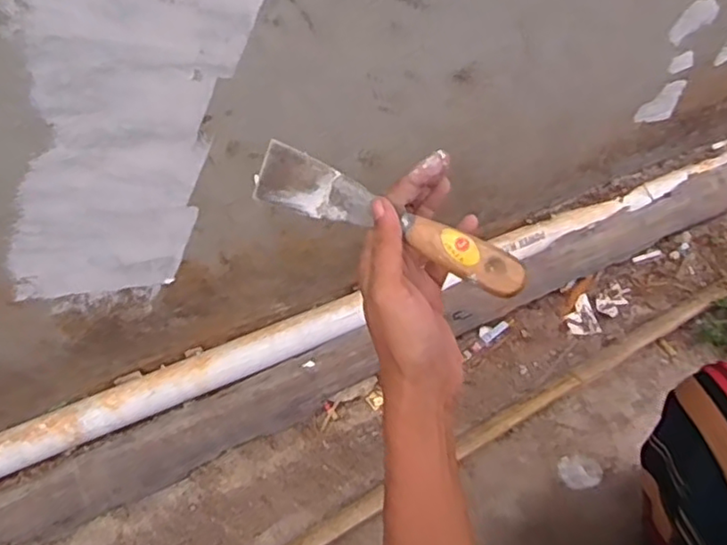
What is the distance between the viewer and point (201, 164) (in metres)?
0.551

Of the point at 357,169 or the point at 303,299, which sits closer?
the point at 357,169

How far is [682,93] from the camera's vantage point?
809 millimetres

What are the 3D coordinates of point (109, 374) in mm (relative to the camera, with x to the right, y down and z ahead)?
(-294, 118, 758)

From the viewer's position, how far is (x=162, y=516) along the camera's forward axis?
75.2 centimetres

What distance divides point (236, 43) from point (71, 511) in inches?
21.88

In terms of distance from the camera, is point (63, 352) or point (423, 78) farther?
point (63, 352)

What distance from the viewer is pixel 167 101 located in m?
0.483

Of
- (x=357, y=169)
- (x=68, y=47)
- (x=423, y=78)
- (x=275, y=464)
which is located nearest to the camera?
(x=68, y=47)

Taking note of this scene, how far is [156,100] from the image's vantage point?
47.8cm

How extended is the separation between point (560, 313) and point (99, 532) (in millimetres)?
632

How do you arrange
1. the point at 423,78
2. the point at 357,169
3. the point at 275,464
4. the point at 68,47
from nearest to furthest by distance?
1. the point at 68,47
2. the point at 423,78
3. the point at 357,169
4. the point at 275,464

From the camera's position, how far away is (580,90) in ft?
2.338

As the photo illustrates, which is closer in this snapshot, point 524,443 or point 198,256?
point 198,256

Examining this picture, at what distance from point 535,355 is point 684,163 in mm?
376

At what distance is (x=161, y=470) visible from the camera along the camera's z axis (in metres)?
0.766

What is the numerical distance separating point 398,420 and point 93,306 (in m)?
0.403

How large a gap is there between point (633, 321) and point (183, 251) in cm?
60.3

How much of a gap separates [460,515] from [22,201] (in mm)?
393

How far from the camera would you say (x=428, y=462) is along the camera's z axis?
369mm

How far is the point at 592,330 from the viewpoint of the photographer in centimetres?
88.0

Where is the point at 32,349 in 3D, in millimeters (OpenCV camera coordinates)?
(-330, 77, 655)

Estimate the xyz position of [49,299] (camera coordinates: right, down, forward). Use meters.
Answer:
(-0.294, 0.025, 0.615)
